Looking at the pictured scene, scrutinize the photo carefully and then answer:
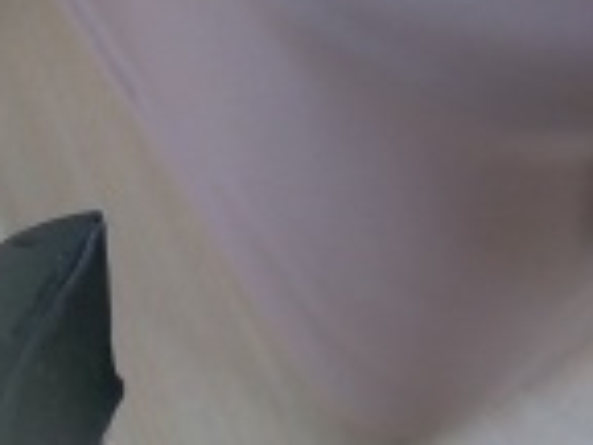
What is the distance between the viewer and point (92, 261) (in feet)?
0.308

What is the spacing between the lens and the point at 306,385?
17.7cm

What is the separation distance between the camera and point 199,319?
0.184 m

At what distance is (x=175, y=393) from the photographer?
17.8cm

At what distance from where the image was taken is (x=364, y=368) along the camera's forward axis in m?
0.155

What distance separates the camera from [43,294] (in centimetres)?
8.4

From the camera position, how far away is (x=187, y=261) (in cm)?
18.9

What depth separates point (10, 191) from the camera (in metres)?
0.199
